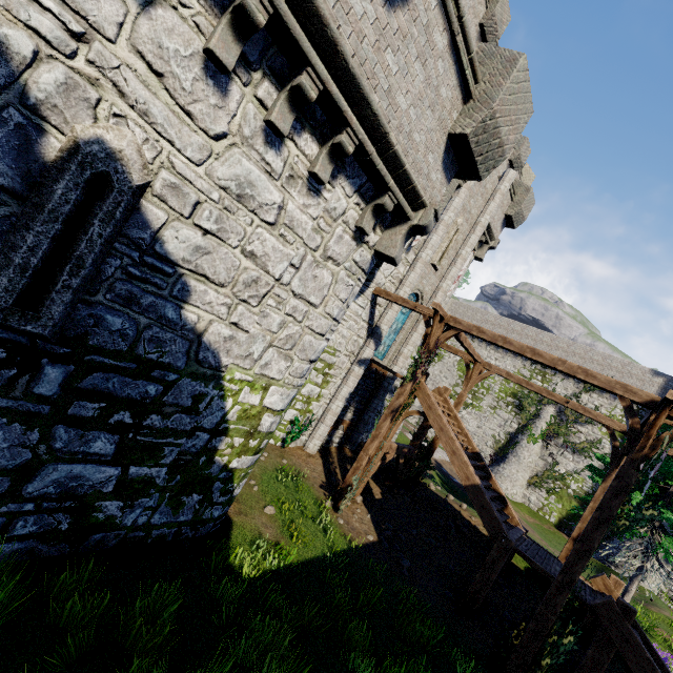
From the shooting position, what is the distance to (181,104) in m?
4.03

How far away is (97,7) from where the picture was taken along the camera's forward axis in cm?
329

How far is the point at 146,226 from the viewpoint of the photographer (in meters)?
4.28

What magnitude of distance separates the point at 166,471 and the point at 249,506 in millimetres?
3901

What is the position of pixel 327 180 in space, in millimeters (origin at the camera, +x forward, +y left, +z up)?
(5570, 148, 2585)

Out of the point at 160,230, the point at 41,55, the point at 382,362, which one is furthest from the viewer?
the point at 382,362

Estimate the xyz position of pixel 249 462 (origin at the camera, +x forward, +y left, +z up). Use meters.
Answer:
(7.32, 1.89, -2.73)

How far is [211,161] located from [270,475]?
32.2 ft

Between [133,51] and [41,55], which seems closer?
[41,55]

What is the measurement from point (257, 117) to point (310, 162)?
1079 mm

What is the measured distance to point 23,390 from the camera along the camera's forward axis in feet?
13.4

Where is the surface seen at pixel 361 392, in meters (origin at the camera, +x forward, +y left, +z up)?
(16.62, -1.22, -2.78)

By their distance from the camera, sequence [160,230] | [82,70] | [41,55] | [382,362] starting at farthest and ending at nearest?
[382,362]
[160,230]
[82,70]
[41,55]

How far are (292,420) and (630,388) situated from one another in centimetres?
1102

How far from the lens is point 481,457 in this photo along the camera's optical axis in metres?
13.8

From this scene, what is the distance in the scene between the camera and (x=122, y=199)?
3.90m

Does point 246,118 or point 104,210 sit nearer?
point 104,210

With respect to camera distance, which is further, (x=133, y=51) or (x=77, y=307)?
(x=77, y=307)

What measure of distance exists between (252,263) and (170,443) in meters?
3.37

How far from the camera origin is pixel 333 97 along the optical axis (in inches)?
191

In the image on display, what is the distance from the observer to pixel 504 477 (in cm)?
3216

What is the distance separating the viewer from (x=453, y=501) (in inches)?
635

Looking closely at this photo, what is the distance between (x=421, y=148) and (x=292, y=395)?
222 inches
